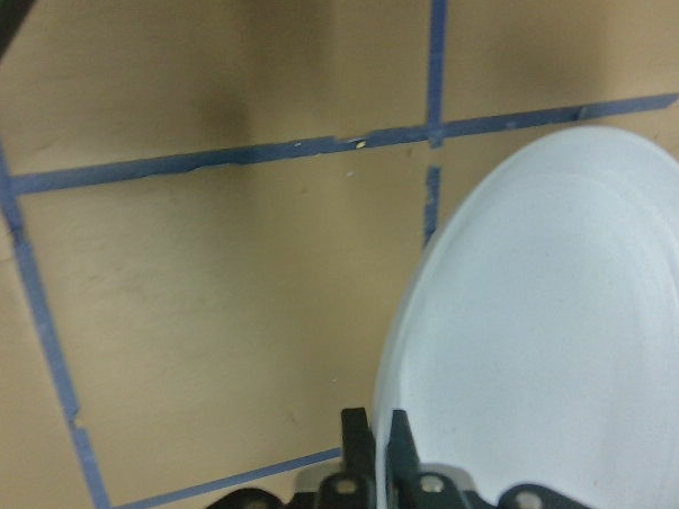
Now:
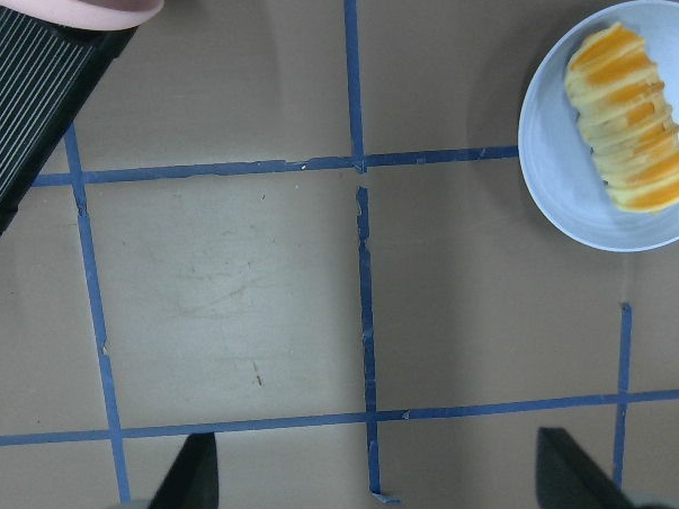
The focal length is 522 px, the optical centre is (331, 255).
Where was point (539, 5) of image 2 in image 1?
out of view
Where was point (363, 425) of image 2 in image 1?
hidden
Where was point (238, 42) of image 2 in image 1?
out of view
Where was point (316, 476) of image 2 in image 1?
hidden
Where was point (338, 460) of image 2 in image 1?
hidden
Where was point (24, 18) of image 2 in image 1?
out of view
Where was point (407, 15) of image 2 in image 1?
out of view
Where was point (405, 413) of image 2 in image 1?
hidden
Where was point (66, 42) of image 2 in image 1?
out of view
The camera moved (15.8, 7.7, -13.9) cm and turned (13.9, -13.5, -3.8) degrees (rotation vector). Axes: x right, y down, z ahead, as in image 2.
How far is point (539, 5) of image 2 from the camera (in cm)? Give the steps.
Same point in image 1: out of view, so can't triangulate
Estimated depth: about 42.8 cm
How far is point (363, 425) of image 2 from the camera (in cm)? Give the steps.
Same point in image 1: hidden, so can't triangulate
Estimated depth: about 49.9 cm
